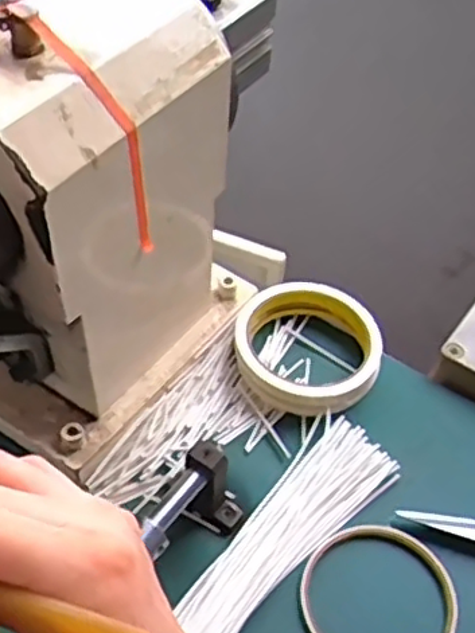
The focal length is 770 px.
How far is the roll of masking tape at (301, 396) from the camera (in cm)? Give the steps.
Edges: (234, 348), (383, 348)
True size ≈ 9.4 cm
Size in pixels = 383 − 234 = 149 px
Depth = focal length × true size / size in pixels = 770 × 9.4 / 149 = 48.6 cm
